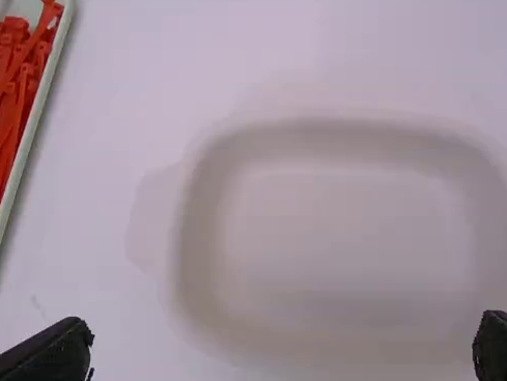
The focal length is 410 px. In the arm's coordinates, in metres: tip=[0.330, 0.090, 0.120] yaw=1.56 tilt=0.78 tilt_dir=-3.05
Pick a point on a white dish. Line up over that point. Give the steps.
White dish: pixel (342, 134)
Where the gripper would land: (312, 330)
Error right in the image ≈ 0.024 m
Error up in the image ≈ 0.115 m
Image right, in the arm's axes = (cos(yaw), sin(yaw)) = (cos(1.56), sin(1.56)) = (0.011, 1.000)
Image up, in the arm's axes = (-sin(yaw), cos(yaw)) = (-1.000, 0.011)
Move = error right × image right + error up × image up = 0.024 × (0.011, 1.000) + 0.115 × (-1.000, 0.011) = (-0.115, 0.025) m
Target = tip + move = (0.330, 0.090) + (-0.115, 0.025) = (0.215, 0.115) m
Distance to move = √((-0.115)² + 0.025²) = 0.118 m
Lined up to begin with (within 0.02 m)? 0.118 ≥ 0.02, so no
